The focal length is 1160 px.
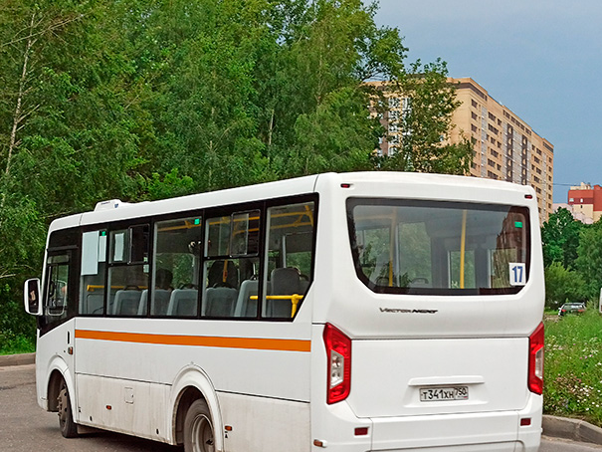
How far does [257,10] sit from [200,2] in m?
4.75

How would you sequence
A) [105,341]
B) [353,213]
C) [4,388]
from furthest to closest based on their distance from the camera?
[4,388], [105,341], [353,213]

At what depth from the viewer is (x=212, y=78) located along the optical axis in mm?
47553

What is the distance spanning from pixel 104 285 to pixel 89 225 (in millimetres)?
882

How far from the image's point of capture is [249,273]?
1025 cm

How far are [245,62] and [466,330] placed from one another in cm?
4032

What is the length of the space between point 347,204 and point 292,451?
2.05 meters

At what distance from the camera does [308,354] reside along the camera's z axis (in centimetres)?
925

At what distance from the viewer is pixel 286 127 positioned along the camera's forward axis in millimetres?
55472

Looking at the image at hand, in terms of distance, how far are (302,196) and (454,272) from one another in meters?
1.41

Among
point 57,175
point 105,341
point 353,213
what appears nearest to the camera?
point 353,213

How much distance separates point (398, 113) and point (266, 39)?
14185mm

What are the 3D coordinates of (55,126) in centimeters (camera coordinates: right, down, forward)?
(-677, -273, 3169)

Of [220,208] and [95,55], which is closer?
[220,208]

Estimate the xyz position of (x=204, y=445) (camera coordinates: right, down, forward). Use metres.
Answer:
(-0.92, 2.08, 11.01)

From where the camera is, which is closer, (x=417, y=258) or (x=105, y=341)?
(x=417, y=258)

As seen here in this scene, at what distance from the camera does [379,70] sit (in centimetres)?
6468

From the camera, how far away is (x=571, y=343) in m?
18.6

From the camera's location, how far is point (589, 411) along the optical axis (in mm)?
14498

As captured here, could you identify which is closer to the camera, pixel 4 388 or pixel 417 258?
pixel 417 258

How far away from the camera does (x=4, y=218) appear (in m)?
29.2

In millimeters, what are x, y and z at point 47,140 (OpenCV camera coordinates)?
(-6778, -2271, 30715)

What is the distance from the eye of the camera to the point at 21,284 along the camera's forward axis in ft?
113
